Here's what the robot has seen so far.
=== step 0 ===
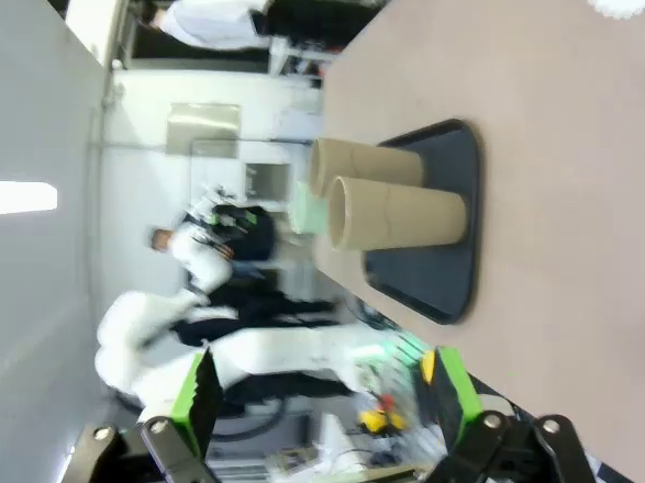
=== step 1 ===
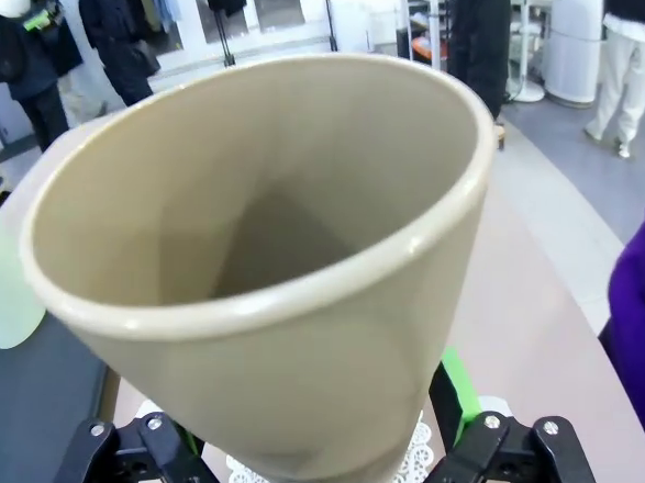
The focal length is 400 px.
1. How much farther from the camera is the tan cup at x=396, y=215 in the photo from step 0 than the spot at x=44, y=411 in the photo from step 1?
0.23 meters.
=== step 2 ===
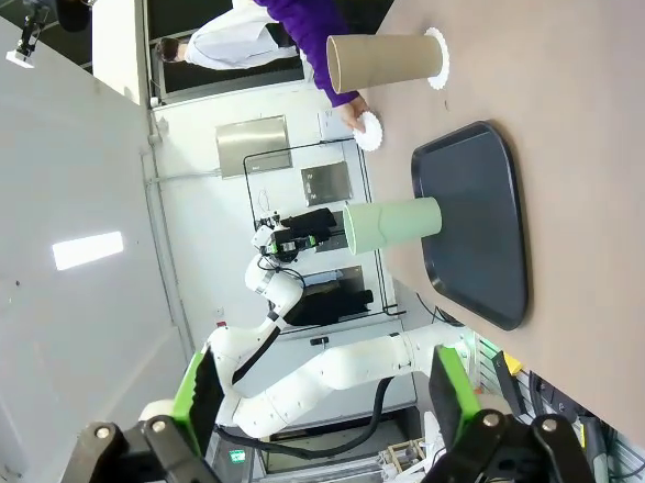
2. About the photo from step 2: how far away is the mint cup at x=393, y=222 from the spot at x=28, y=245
2.21 meters.
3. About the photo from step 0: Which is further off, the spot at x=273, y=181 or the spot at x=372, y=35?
The spot at x=273, y=181.
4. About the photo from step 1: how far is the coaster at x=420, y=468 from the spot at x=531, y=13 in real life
3.08 meters.
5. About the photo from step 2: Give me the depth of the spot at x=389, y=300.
4.52 meters.
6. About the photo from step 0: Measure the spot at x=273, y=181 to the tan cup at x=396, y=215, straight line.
3.90 meters.
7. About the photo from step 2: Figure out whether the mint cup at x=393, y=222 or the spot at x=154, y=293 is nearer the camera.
The mint cup at x=393, y=222.
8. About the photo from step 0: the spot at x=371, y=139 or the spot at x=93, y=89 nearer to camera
The spot at x=371, y=139.
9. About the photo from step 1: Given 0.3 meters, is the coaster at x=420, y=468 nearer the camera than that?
Yes.
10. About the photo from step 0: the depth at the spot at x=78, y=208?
3.35 meters.
